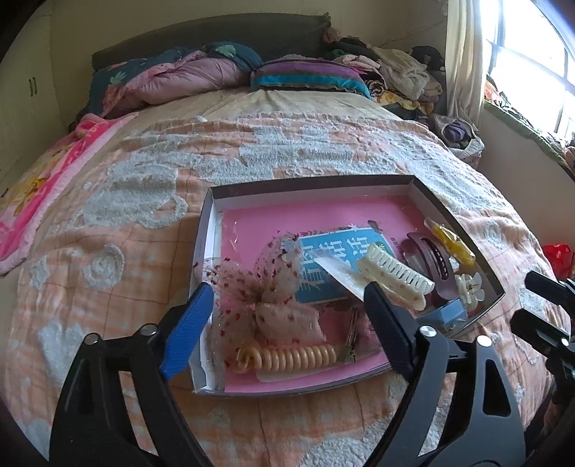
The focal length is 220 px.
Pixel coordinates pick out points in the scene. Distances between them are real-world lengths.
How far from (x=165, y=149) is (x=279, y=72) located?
76.5cm

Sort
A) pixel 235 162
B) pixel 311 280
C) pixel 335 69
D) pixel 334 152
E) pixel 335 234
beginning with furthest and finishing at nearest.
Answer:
1. pixel 335 69
2. pixel 334 152
3. pixel 235 162
4. pixel 335 234
5. pixel 311 280

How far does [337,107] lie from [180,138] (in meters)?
0.549

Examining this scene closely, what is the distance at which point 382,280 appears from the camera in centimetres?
17.1

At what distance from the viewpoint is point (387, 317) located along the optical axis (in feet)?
0.267

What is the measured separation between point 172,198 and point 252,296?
0.215m

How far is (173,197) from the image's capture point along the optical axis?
0.295 metres

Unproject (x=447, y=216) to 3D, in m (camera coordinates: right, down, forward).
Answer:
(0.214, -0.016, 0.240)

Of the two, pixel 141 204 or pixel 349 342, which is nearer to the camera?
pixel 349 342

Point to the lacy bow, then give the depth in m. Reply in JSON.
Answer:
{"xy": [266, 291], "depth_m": 0.163}

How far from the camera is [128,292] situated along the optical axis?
0.182m

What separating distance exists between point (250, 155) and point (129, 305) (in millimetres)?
313

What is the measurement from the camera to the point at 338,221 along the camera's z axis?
0.875 ft

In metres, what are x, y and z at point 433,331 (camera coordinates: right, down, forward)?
(0.057, 0.040, 0.065)

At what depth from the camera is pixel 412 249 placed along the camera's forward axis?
0.719 ft

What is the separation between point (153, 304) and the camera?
17.8cm

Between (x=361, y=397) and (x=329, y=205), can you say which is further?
(x=329, y=205)

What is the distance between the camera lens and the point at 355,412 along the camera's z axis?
0.396 ft
